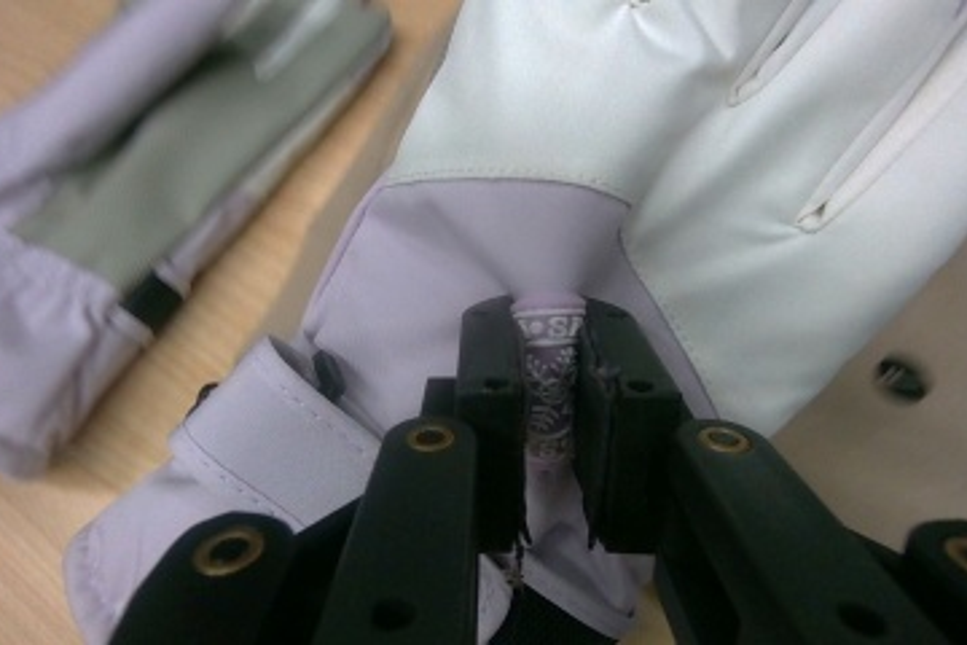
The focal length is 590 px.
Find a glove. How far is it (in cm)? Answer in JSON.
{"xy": [89, 200], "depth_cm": 19.7}
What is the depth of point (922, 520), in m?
0.164
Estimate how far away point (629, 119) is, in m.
0.105
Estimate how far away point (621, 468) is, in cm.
7.7
